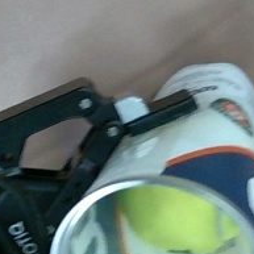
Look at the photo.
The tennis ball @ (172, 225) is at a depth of 0.259 meters.
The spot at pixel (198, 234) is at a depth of 0.258 meters.
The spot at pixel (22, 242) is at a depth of 0.245 meters.
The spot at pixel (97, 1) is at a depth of 0.383 meters.
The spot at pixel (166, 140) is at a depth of 0.240 meters.
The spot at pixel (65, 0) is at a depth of 0.389 meters.
